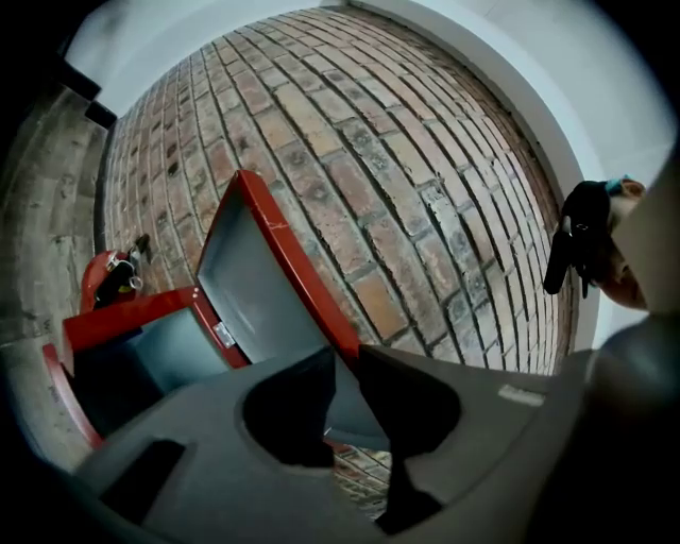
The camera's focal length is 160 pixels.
(1) Please compute the straight-line distance between point (451, 204) and point (325, 219). Give it in metres. Just the number.
Solution: 0.228
(2) What depth would a depth sensor at the camera report for point (448, 267) in metres? Just the number.
Solution: 0.251
(3) Estimate depth: point (325, 219). Give it in metres. Just the number.
Solution: 0.236
(4) Give me the depth of point (451, 204). Give it in metres. Just the number.
Solution: 0.249
(5) In this picture, how far from the camera is point (393, 123) in metres? Just the number.
Solution: 0.239
(6) what is distance of point (363, 153) to the camera
Give it in metres. Just the number.
Solution: 0.237
(7) What is the distance between the camera and point (459, 218) in metres? Just the number.
Solution: 0.251
(8) For this image, is point (473, 325) less than 0.5 m away from the camera? (Y/N)
Solution: Y
